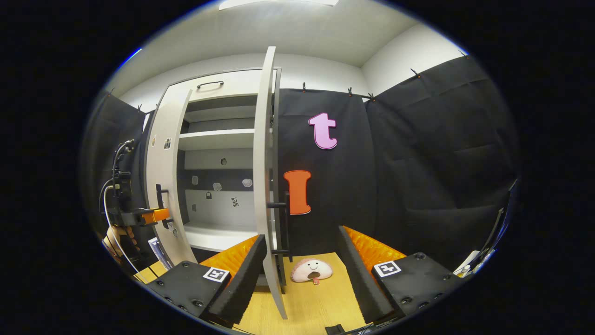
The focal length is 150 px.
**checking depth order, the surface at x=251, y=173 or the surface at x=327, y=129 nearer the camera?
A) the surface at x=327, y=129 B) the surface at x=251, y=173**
B) the surface at x=251, y=173

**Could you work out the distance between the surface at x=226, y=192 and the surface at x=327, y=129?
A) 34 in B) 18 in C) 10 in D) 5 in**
B) 18 in

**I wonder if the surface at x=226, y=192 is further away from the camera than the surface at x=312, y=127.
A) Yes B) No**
B) No

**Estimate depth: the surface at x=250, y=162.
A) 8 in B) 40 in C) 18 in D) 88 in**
C) 18 in

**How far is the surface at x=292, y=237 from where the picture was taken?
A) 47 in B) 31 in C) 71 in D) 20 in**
D) 20 in

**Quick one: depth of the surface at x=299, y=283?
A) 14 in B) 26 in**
A) 14 in

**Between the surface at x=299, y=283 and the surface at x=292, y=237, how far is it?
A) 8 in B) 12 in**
A) 8 in

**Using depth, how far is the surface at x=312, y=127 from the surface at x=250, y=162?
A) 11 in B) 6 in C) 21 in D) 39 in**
A) 11 in

